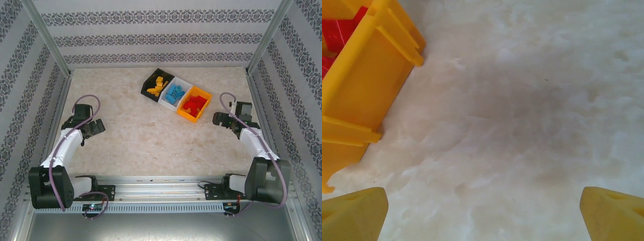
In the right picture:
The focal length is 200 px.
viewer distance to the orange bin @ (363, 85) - 15.6 cm
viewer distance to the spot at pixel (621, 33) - 19.1 cm
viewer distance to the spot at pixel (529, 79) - 19.3 cm
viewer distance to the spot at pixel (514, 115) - 18.8 cm
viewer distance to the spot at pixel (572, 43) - 19.6 cm
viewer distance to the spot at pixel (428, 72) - 21.1 cm
